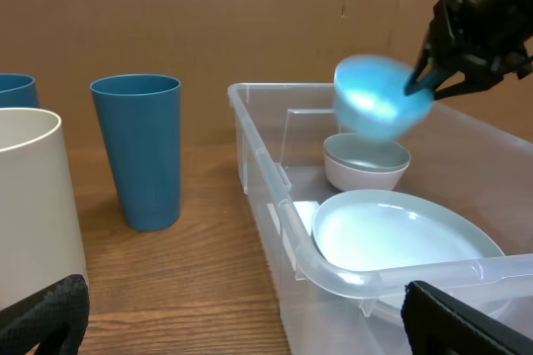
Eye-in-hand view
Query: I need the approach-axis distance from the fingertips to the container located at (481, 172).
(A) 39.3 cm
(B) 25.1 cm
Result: B
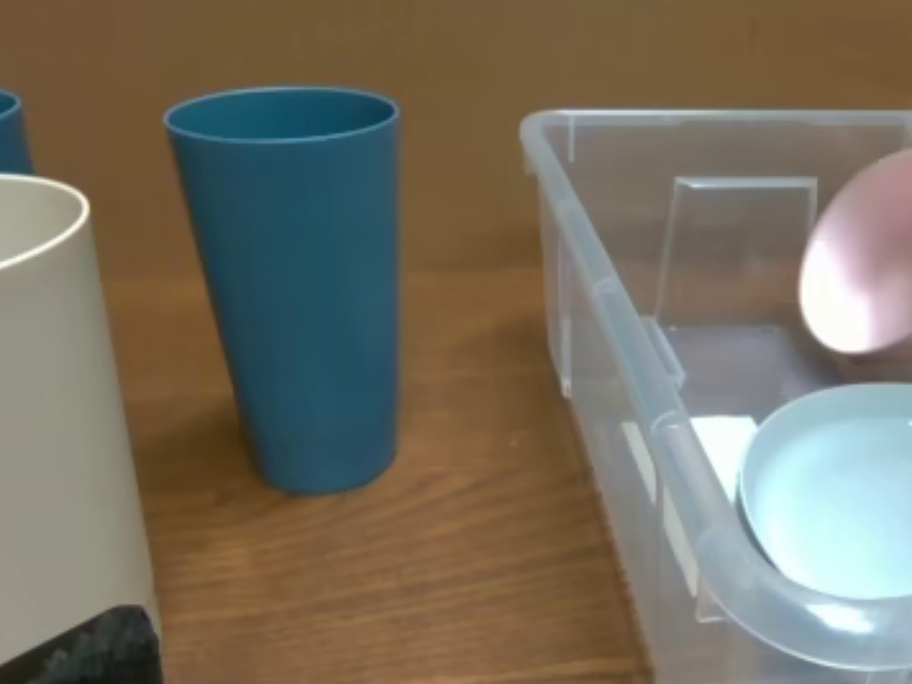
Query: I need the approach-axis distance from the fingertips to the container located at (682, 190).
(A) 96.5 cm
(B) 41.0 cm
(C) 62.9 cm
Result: B
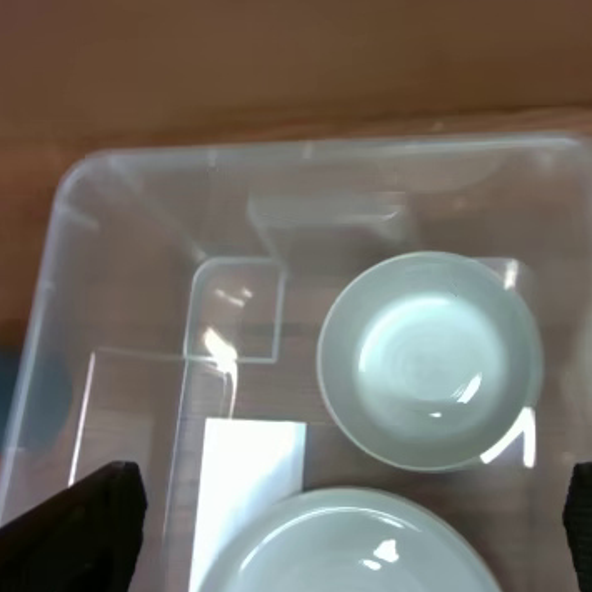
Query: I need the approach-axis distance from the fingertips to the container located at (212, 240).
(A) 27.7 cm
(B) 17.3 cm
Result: A
